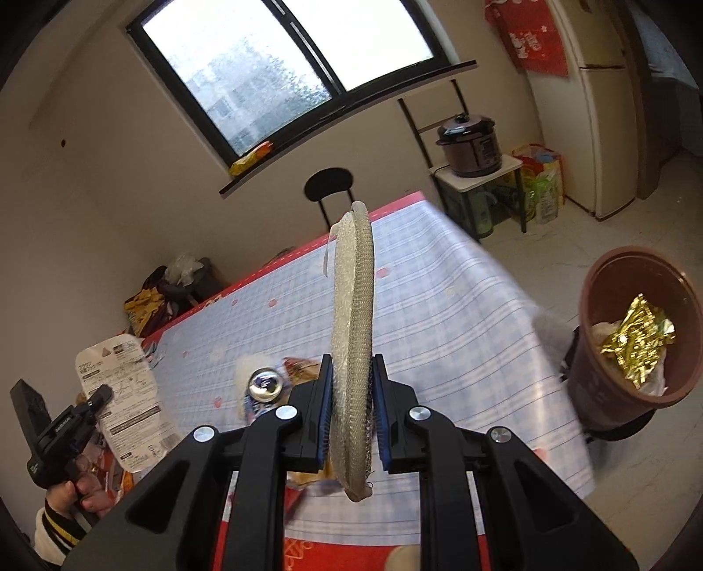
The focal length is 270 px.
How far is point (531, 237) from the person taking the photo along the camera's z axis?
1203 millimetres

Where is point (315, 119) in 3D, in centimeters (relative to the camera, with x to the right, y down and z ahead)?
(-18.1, -90.6, 120.0)

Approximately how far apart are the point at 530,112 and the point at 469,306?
1683mm

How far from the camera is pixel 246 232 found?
1.429 metres

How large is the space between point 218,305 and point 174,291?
2.349 feet

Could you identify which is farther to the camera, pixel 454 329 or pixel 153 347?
pixel 153 347

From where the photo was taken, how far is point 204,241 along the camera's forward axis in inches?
55.63

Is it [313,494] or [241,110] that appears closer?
[313,494]

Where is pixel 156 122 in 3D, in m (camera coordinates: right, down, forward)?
(-1.037, -0.907, 0.942)

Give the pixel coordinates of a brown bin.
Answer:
(615, 395)

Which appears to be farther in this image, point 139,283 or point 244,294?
point 139,283

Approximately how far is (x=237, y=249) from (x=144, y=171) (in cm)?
76.8

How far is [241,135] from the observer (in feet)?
3.951

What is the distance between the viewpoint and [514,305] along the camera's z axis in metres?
0.257

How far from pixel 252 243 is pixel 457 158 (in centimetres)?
117.5

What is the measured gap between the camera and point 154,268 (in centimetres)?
144.1

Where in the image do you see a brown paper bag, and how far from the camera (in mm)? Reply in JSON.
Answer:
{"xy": [301, 369], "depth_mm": 310}

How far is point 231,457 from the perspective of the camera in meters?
0.061

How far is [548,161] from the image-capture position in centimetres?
107.6
